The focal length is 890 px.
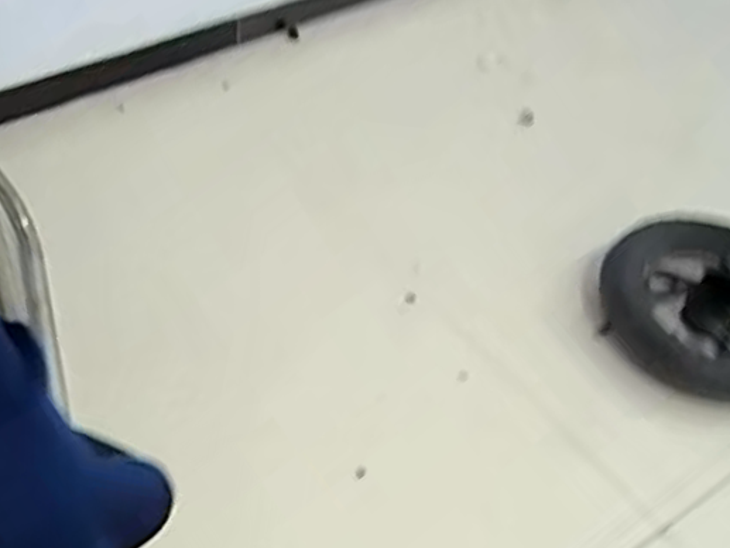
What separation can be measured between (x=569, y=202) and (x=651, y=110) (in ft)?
0.791

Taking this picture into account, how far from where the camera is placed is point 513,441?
99.8cm

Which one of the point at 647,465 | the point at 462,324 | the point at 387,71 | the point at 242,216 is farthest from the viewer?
the point at 387,71

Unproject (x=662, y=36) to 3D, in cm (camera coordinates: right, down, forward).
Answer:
(48.1, -38.4, 152.2)

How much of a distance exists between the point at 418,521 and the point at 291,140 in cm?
56.3

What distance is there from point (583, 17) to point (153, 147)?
2.436 feet

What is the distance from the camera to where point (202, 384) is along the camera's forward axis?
3.843 ft

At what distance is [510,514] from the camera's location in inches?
38.74

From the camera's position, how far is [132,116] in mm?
1259

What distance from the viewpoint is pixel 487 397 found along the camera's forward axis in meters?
1.026

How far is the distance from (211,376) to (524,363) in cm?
41.0

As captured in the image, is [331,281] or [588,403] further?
[331,281]

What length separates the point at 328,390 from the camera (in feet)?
3.665

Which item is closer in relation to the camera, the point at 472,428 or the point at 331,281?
the point at 472,428

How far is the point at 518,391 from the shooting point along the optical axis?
1.029 metres

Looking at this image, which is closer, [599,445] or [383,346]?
[599,445]

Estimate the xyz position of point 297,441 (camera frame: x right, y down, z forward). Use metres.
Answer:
(-0.086, 0.212, 1.115)

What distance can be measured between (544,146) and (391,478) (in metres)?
0.552

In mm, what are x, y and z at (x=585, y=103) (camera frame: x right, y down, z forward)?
(328, -253, 1391)

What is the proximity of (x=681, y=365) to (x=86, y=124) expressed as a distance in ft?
2.744

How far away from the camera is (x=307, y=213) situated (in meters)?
1.177

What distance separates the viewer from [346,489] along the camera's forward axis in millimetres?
1079

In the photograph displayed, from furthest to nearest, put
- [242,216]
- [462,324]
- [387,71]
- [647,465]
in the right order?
[387,71] > [242,216] > [462,324] > [647,465]
